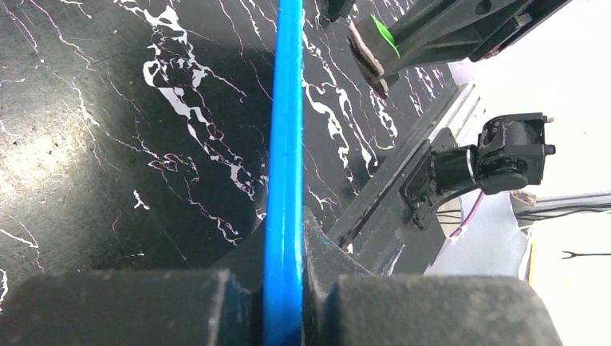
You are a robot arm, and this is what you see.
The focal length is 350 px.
Give me the range from the camera to the spot at pixel (235, 37). Use inches. Leave out the unit. 12.6
What's the spatial distance between the spot at pixel (117, 176) and the spot at pixel (180, 124)? Use inches. Leave out the unit. 2.5
How much further from the lens than the spot at pixel (117, 176) is the spot at pixel (323, 100)? Use inches. Leave out the unit. 6.3
I wonder if the spot at pixel (180, 124) is further away from the camera than the spot at pixel (53, 112). Write 1 for yes and 0 for no. 1
How far does the spot at pixel (434, 193) lie from the point of view of this shot? Use inches. Leave out the unit. 19.8
What's the straight distance from the spot at pixel (494, 147) over to the spot at pixel (434, 193)? Use inches. Leave out the unit. 4.3
